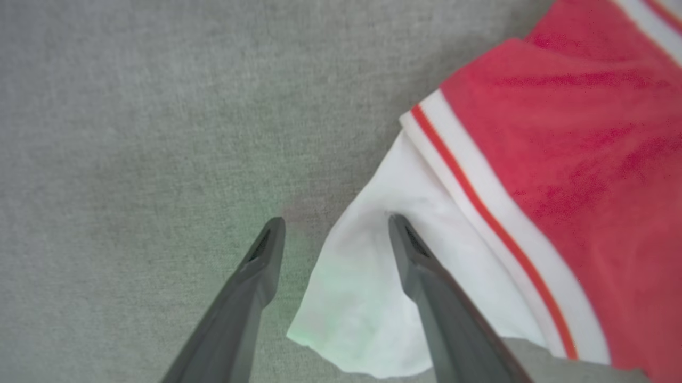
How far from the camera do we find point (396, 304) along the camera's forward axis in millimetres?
112

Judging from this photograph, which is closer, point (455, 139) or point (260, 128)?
point (455, 139)

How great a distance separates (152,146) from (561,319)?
195mm

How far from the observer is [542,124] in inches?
3.65

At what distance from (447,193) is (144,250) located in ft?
0.489

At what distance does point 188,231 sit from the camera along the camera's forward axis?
0.131m

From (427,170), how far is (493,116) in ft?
0.098

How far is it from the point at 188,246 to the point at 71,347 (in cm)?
10.8

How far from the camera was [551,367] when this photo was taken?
126 millimetres

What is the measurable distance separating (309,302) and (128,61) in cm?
14.0

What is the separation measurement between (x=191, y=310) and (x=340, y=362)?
83 mm

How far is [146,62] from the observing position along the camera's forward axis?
11.7cm

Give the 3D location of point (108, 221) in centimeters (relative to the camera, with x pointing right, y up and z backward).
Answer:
(-11.8, -1.8, -13.1)

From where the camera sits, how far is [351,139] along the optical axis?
0.386ft

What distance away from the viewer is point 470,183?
100 millimetres

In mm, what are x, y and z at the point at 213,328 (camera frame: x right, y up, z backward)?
(-29, -33, -59)

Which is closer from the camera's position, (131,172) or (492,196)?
(492,196)

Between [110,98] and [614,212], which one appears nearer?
[614,212]

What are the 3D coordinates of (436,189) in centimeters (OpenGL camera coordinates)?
(3.8, -0.1, -10.4)

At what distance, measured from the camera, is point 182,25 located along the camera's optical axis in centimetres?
11.4

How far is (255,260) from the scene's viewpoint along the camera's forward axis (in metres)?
0.081
